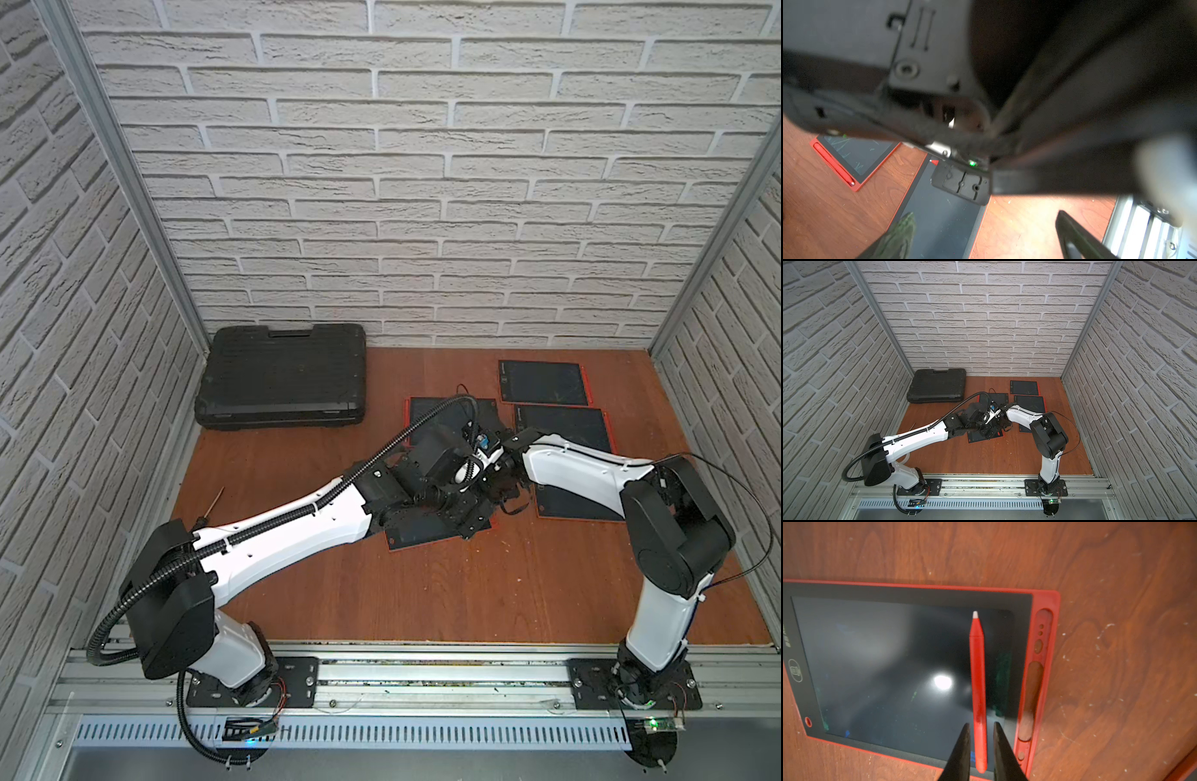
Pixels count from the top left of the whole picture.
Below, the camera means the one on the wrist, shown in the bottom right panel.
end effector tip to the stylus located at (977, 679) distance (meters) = 0.03
